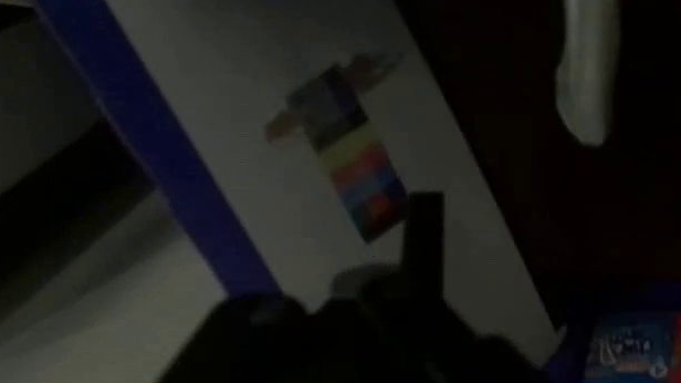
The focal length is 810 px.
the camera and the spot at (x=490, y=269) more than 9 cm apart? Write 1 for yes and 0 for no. 1
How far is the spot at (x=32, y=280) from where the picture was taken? ~51 cm
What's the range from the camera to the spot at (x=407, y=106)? ~20 cm
